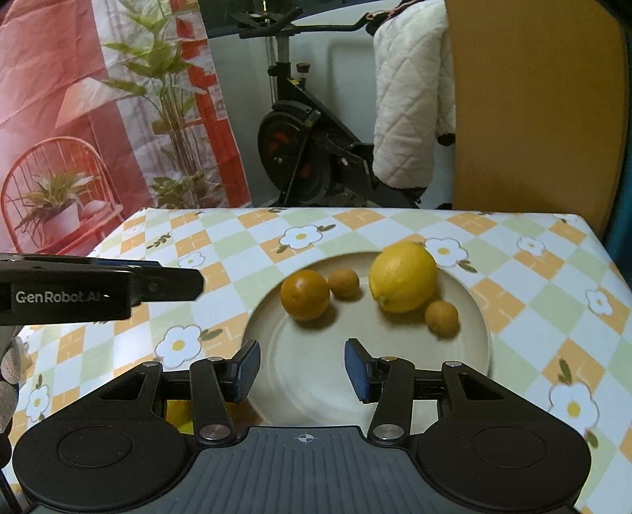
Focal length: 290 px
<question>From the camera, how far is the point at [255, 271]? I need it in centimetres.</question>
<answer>34.4</answer>
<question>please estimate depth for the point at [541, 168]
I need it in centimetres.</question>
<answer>33.8</answer>
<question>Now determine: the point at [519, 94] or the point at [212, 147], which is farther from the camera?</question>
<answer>point at [212, 147]</answer>
